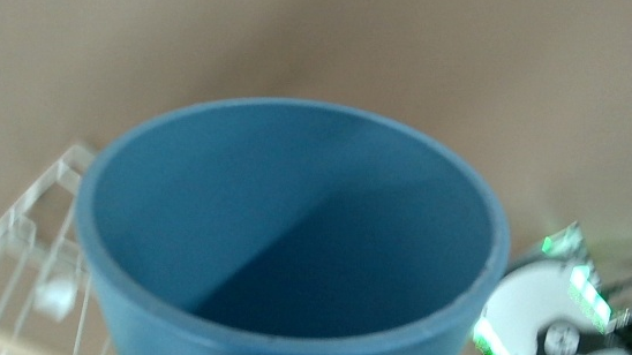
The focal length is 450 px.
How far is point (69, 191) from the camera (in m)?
0.436
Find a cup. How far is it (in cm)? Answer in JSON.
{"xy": [298, 256], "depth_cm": 14.4}
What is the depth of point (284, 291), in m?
0.150
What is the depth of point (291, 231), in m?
0.140
